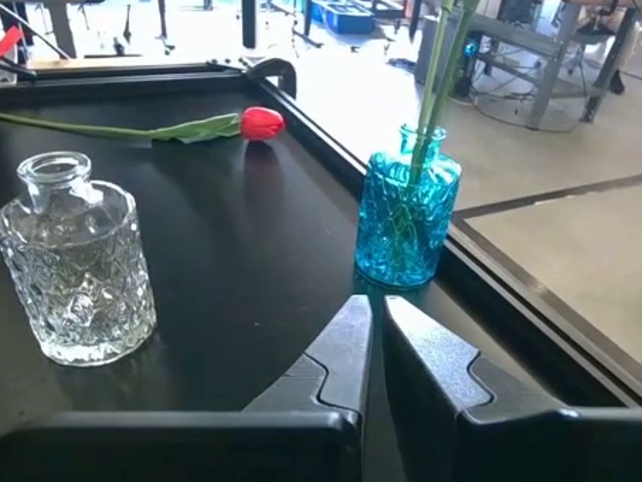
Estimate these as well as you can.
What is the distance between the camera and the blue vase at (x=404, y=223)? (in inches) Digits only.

11.9

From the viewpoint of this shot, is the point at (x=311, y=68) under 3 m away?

no

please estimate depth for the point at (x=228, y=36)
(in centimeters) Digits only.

381.9

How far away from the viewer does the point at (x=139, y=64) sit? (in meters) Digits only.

0.653

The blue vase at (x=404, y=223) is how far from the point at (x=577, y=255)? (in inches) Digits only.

71.5

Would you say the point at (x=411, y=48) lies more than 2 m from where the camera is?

yes

